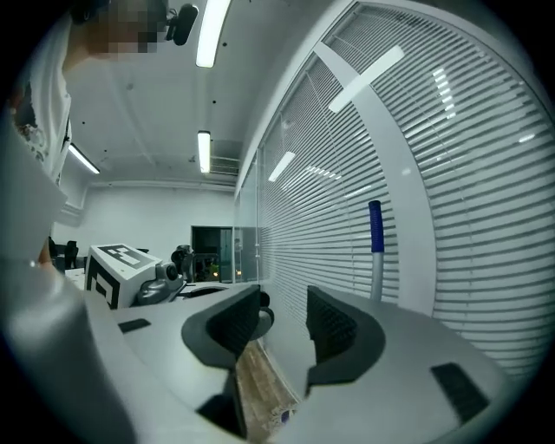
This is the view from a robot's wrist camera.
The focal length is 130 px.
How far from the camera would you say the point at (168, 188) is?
Close to 3.02 meters.
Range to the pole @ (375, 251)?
Roughly 0.25 meters.
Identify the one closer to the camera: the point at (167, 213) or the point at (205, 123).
The point at (205, 123), it seems.
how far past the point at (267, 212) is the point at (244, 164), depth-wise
Close to 1.28 meters.
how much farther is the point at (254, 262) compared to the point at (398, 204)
Around 1.16 meters, I think.
